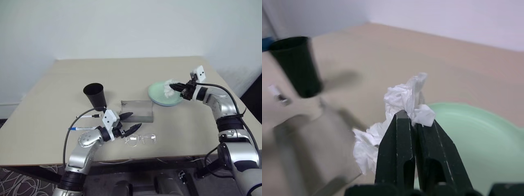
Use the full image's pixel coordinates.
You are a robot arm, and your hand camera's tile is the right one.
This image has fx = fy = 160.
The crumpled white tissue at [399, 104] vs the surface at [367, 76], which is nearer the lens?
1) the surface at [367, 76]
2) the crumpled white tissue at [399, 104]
2) the crumpled white tissue at [399, 104]
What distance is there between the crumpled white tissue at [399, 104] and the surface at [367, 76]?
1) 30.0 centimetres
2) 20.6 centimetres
1) 30.0 centimetres
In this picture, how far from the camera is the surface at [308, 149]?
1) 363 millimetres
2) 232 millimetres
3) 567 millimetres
2) 232 millimetres
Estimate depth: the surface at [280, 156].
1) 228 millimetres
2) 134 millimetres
1) 228 millimetres
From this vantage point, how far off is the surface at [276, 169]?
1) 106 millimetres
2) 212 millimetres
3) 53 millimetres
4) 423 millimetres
2) 212 millimetres
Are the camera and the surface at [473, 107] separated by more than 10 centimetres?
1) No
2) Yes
2) Yes
